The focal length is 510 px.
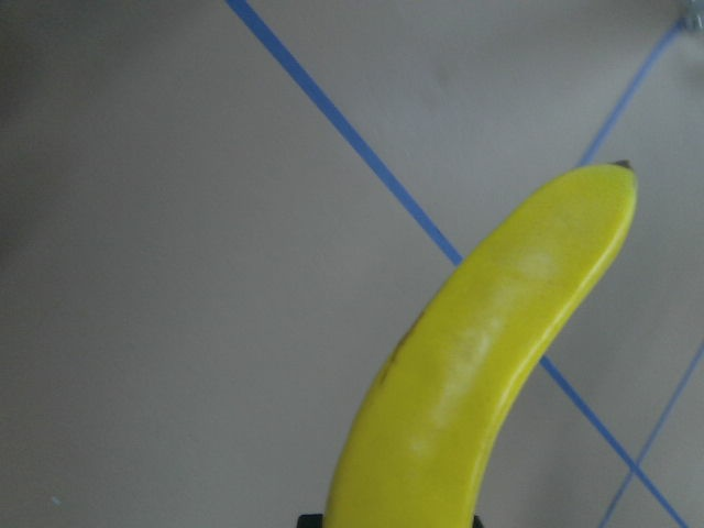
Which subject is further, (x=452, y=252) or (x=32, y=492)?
(x=452, y=252)

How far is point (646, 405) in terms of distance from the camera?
0.643 metres

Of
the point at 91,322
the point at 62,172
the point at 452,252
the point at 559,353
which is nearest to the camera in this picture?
the point at 62,172

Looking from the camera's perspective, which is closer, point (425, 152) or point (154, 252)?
point (154, 252)

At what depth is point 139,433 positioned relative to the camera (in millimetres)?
326

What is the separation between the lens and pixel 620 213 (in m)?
0.136

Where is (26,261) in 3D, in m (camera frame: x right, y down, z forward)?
(-0.176, -0.003, 0.276)

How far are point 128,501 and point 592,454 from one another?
1.684 ft

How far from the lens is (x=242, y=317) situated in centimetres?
34.6

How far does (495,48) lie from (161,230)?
292 mm

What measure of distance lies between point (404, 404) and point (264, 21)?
0.907ft

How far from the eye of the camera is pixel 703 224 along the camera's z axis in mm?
624

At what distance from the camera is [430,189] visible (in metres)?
0.404

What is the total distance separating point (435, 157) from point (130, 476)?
311 millimetres

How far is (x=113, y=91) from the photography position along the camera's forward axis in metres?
0.281

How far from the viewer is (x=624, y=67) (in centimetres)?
48.9

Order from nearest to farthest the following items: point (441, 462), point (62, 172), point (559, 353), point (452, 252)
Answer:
point (441, 462), point (62, 172), point (452, 252), point (559, 353)

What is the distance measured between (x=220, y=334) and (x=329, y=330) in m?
0.083

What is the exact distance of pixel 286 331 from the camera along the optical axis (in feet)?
1.198

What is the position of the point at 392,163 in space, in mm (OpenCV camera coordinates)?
(30, -77, 381)

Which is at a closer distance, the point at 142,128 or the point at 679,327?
the point at 142,128

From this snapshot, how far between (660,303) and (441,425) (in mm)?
610

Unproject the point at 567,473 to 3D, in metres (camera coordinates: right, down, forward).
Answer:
(0.246, 0.237, 0.583)
